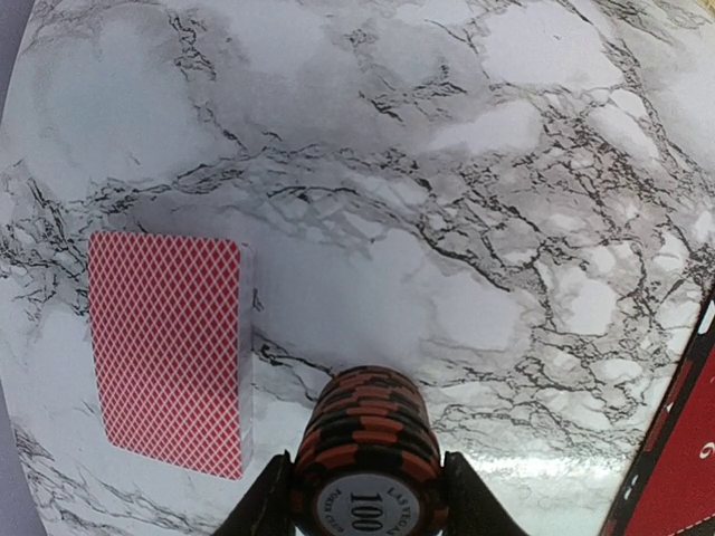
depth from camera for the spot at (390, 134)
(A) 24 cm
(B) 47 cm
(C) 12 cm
C
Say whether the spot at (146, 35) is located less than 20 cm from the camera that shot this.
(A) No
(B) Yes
B
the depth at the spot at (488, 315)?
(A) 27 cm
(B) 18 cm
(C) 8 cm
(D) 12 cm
D
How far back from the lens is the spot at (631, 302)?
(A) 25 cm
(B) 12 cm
B
